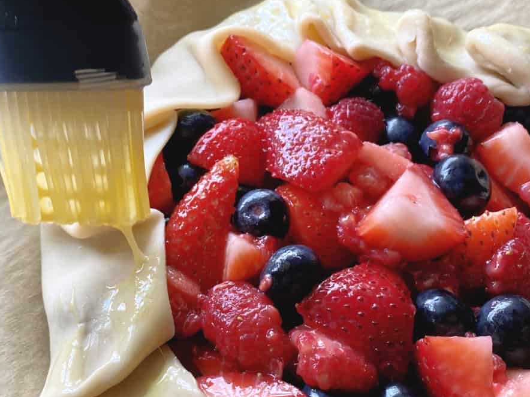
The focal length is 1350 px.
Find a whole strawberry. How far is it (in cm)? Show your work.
Position in the image: (366, 315)
Edges: (322, 281), (410, 352)
Size in pixels = sqrt((410 - 322)^2 + (352 - 281)^2) = 113 px
Actual size: about 2.6 cm
Depth = focal length * actual size / size in pixels = 1350 * 2.6 / 113 = 31.1 cm
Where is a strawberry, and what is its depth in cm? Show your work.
Position in the image: (204, 224)
Edges: (188, 276), (223, 157)
Size in pixels = sqrt((223 - 188)^2 + (276 - 157)^2) = 124 px
Actual size: about 3.0 cm
Depth = focal length * actual size / size in pixels = 1350 * 3.0 / 124 = 32.7 cm
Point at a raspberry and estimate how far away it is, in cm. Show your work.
Position in the image: (521, 264)
Edges: (514, 293), (529, 218)
Size in pixels = sqrt((529 - 514)^2 + (293 - 218)^2) = 76 px
Actual size: about 1.8 cm
Depth = focal length * actual size / size in pixels = 1350 * 1.8 / 76 = 32.0 cm
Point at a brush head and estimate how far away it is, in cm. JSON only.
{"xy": [70, 154], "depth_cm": 28.6}
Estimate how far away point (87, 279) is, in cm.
32.1
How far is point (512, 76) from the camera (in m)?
0.36
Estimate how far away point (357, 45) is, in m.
0.36
